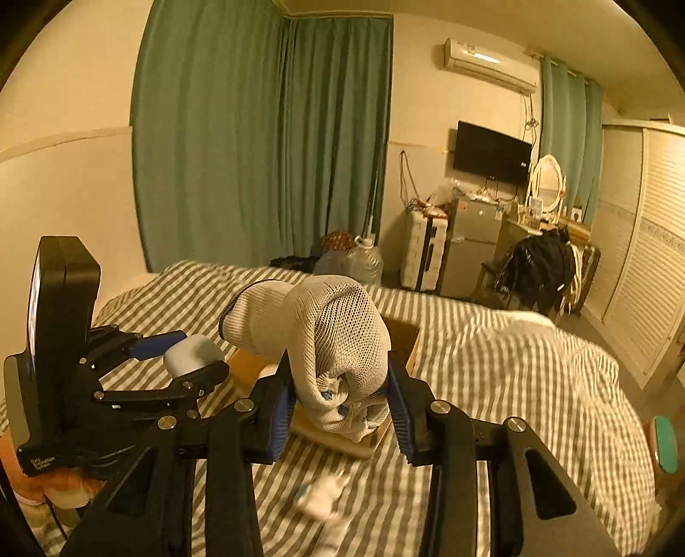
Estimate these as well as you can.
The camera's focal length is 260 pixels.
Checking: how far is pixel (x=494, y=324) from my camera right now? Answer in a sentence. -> Pixel (x=494, y=324) appears at a camera distance of 52.5 cm.
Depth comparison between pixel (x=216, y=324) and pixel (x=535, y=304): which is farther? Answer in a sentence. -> Between pixel (x=216, y=324) and pixel (x=535, y=304), the greater distance from the camera belongs to pixel (x=535, y=304).
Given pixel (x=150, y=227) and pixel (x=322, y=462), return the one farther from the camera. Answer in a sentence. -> Looking at pixel (x=150, y=227) and pixel (x=322, y=462), the one further back is pixel (x=150, y=227).
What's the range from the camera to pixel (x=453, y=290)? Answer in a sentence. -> Seen from the camera, pixel (x=453, y=290) lies at a depth of 199.5 cm.
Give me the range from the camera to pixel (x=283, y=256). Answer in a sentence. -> Relative to the camera, pixel (x=283, y=256) sits at a depth of 244.9 cm.
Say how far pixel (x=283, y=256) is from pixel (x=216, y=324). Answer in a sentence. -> The actual distance between pixel (x=283, y=256) and pixel (x=216, y=324) is close to 203.1 cm.
